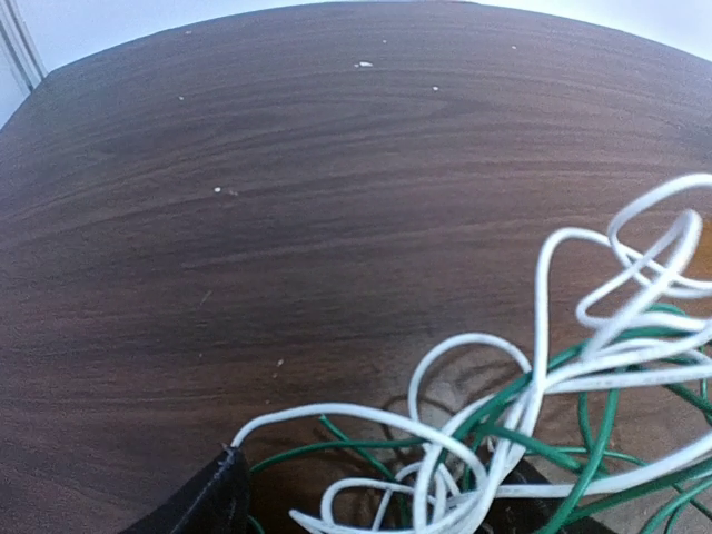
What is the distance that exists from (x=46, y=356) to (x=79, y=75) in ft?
1.08

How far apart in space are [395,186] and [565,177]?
0.09 metres

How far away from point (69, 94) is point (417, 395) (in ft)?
1.26

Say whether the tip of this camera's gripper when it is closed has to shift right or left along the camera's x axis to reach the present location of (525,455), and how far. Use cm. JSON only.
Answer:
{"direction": "right", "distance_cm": 4.8}

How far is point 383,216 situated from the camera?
15.2 cm

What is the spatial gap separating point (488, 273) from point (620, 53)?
36.2 centimetres

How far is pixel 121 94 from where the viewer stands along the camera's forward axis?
0.23 m

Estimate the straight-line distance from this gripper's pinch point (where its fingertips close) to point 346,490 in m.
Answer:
0.01

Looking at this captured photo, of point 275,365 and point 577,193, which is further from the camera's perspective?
point 577,193

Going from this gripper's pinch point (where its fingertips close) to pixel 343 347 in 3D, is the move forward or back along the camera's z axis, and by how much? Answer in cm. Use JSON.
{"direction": "forward", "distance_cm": 2.8}

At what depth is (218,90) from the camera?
215 mm

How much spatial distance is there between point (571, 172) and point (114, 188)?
0.795ft

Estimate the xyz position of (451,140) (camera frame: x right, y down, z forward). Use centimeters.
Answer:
(4.4, -7.1, 18.0)

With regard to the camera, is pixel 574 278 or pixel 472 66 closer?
pixel 574 278

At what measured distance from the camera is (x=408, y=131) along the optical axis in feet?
0.60

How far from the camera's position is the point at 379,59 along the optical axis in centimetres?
23.3

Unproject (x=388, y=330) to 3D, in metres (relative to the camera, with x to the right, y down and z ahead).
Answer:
(0.008, 0.017, 0.124)

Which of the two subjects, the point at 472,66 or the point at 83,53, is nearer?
the point at 472,66

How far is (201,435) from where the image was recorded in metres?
0.10

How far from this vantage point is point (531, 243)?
145mm

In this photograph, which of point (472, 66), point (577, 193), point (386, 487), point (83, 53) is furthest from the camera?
point (83, 53)

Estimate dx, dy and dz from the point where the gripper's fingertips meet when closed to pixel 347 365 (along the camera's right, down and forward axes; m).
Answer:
(-0.007, -0.025, 0.025)

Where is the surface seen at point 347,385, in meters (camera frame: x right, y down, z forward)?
(-0.006, 0.033, 0.114)

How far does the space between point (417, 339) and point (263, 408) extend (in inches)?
2.16

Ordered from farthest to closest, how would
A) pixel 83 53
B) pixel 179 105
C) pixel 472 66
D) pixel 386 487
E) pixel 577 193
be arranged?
pixel 83 53 > pixel 472 66 > pixel 179 105 > pixel 577 193 > pixel 386 487

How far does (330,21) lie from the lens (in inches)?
11.12

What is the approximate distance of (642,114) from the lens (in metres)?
0.22
